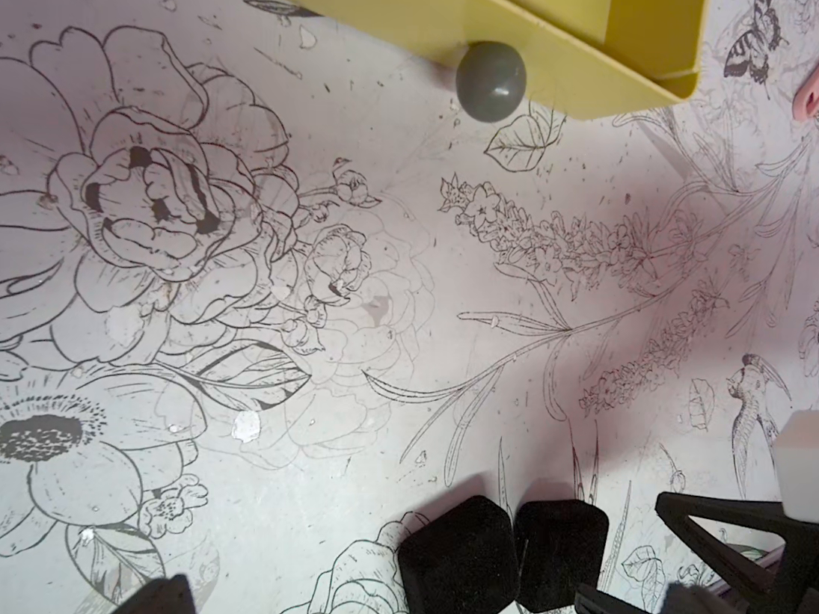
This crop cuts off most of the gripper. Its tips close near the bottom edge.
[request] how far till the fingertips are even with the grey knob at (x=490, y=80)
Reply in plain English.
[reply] The gripper's remaining advance to be level with the grey knob at (x=490, y=80) is 15.0 cm.
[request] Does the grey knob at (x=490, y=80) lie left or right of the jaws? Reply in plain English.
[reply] Measured against the claw, the grey knob at (x=490, y=80) lies right.
